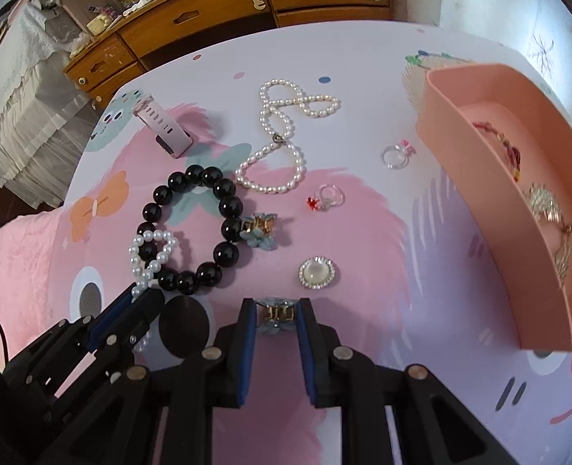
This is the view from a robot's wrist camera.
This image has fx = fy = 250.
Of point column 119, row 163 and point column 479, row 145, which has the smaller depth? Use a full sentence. Point column 119, row 163 and point column 479, row 145 differ in depth, and the closer of them is point column 479, row 145.
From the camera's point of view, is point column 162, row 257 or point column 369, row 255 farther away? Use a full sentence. Between point column 369, row 255 and point column 162, row 257, the greater distance from the camera belongs to point column 162, row 257.
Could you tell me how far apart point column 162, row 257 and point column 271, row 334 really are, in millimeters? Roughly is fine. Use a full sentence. The actual distance between point column 162, row 257 and point column 271, row 334 is close to 89 mm.
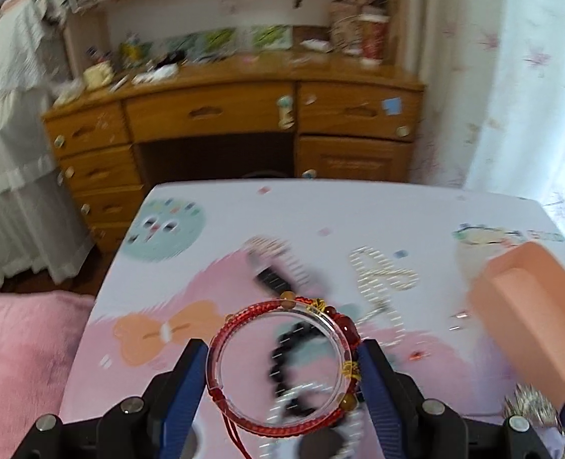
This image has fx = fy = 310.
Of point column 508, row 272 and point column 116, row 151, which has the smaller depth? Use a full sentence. Point column 508, row 272 and point column 116, row 151 differ in depth, and the closer of them is point column 508, row 272.
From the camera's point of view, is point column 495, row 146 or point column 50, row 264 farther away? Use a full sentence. Between point column 50, row 264 and point column 495, row 146, the greater distance from the camera belongs to point column 50, row 264.
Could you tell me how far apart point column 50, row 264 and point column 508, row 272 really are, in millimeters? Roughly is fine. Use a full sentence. The actual distance between point column 50, row 264 and point column 508, row 272 is close to 1388 mm.
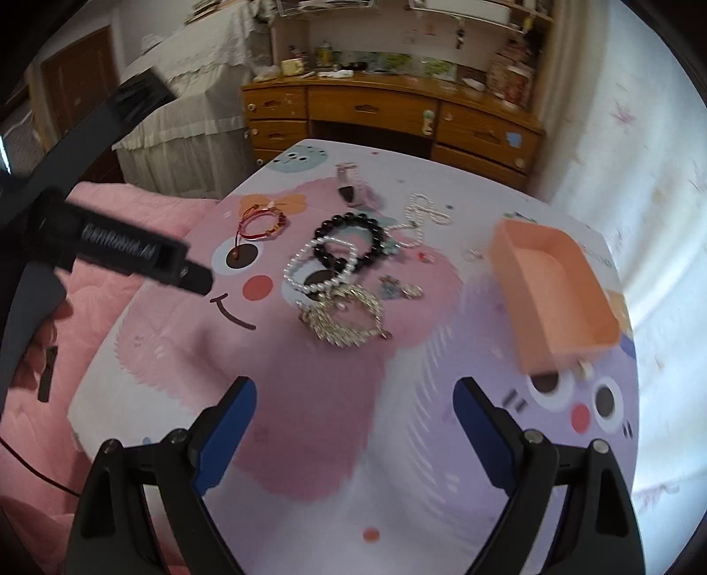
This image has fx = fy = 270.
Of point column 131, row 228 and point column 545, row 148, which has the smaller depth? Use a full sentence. Point column 131, row 228 and point column 545, row 148 differ in depth, and the closer of them is point column 131, row 228.
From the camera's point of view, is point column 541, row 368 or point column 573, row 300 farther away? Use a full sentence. Between point column 573, row 300 and point column 541, row 368, the greater distance from the camera belongs to point column 573, row 300.
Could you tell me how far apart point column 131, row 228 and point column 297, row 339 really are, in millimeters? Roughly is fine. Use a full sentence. The actual distance between point column 131, row 228 and point column 297, row 339 is close to 174 mm.
